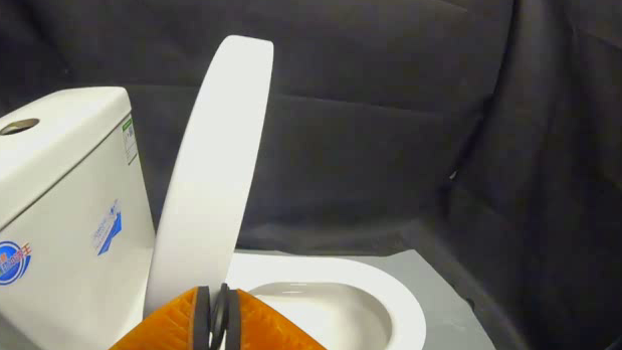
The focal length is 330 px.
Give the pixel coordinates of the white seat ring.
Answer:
(396, 323)

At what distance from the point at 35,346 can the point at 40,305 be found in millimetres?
50

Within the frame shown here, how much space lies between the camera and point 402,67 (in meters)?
0.826

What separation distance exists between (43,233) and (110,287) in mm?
152

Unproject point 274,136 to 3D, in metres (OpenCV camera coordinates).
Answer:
(-0.093, -0.116, 0.852)

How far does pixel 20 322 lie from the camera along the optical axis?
0.152m

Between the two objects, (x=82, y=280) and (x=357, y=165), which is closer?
(x=82, y=280)

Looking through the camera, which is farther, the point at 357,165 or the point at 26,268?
the point at 357,165

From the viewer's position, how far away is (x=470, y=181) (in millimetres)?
1077

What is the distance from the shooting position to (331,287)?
0.496 metres

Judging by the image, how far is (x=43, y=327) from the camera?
178 mm

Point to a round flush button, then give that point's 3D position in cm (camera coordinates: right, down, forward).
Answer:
[18, 127], at (-27.1, -4.9, 21.6)

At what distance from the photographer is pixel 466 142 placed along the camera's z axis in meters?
1.051

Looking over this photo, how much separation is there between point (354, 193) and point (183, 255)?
93.2 centimetres

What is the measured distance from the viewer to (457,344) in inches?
27.41

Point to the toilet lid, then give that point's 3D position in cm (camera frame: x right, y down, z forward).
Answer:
(210, 173), at (-4.3, -0.1, 13.6)

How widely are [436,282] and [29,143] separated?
1.072m

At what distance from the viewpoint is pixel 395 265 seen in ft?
3.341

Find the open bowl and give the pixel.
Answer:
[337, 313]

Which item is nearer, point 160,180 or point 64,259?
point 64,259

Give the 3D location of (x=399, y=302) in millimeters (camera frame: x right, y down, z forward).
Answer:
(146, 218, 459)

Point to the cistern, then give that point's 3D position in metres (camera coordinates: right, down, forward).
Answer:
[39, 222], at (-0.201, 0.047, 0.185)
